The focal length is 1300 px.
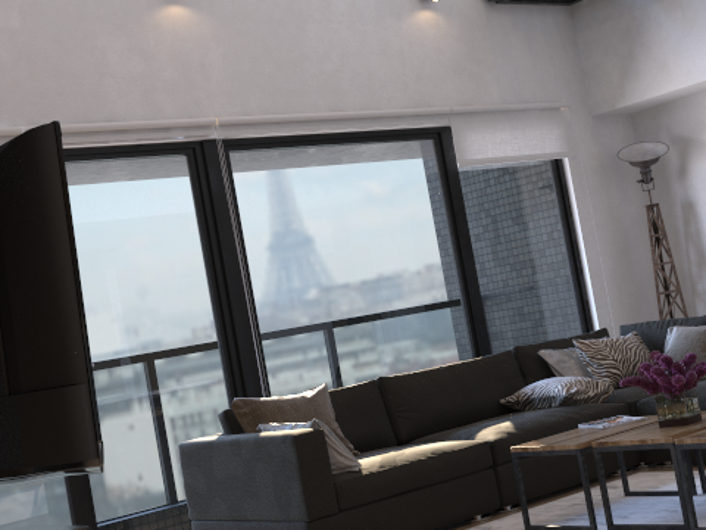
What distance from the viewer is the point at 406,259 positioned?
7.52 m

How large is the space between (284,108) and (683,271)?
10.1 feet

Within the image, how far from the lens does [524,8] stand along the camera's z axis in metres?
8.27

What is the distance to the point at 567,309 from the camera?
823 centimetres

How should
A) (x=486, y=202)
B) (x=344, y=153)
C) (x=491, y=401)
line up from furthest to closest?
(x=486, y=202) → (x=344, y=153) → (x=491, y=401)

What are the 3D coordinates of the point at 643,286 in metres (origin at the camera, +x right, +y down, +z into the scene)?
(1.93, 0.14, 8.57)

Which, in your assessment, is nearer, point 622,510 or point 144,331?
point 622,510

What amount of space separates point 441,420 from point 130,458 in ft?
5.13

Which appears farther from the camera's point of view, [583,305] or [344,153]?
[583,305]

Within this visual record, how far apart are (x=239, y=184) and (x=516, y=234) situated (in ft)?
6.56

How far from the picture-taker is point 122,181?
6522mm

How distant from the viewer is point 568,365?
7123 millimetres

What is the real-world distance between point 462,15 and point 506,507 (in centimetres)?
326

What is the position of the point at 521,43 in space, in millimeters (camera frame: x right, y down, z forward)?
(1069, -1403, 8211)

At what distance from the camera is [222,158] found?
6.84m

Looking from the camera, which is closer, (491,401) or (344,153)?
(491,401)

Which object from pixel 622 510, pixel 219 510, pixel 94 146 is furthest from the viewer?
pixel 94 146

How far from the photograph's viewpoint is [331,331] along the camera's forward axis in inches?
281

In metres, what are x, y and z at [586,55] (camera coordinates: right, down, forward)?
(1.53, -1.37, 8.47)

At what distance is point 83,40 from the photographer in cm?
641

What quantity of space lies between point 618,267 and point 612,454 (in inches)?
89.8

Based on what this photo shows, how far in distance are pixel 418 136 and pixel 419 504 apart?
106 inches

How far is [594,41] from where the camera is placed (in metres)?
8.40
